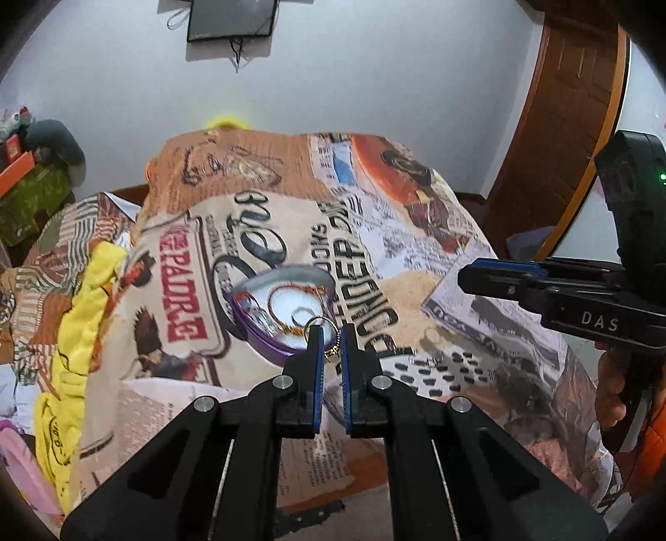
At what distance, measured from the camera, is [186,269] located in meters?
0.249

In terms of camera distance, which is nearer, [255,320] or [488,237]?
[255,320]

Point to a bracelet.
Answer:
(291, 291)

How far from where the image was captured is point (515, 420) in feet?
0.468

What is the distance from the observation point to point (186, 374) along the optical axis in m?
0.165

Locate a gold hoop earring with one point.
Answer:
(321, 323)

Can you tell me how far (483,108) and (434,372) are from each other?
204.0 centimetres

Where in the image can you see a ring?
(300, 313)

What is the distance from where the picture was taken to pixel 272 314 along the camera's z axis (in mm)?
217

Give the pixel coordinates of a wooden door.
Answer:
(561, 137)

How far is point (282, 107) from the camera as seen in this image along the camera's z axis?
112.5 cm

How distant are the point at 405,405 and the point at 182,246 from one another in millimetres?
293

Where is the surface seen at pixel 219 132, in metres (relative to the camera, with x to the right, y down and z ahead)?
(-0.310, -0.368, 0.574)

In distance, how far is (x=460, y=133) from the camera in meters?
1.525

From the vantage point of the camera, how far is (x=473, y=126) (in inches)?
59.08

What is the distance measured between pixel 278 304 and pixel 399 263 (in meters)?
0.163

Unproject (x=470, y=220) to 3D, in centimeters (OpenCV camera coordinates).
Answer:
(35.4, -12.2, 58.5)

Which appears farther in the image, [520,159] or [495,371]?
[520,159]

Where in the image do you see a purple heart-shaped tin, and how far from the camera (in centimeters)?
[267, 333], 19.9 centimeters

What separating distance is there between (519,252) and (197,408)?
1854 millimetres

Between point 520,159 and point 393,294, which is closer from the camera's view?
point 393,294

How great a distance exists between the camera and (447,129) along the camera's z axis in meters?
1.475
